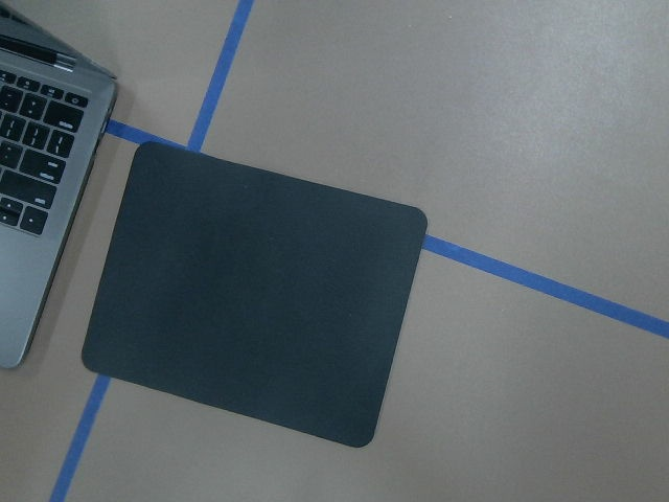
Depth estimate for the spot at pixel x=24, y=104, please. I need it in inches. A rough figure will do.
Estimated at 13 inches.
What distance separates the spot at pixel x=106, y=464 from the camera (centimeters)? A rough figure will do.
Close to 33 centimeters.
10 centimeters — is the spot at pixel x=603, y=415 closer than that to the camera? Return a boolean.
False
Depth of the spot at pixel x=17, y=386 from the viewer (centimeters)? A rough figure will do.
About 34 centimeters.
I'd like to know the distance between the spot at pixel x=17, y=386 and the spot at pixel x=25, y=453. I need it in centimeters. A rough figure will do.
Just about 5 centimeters.
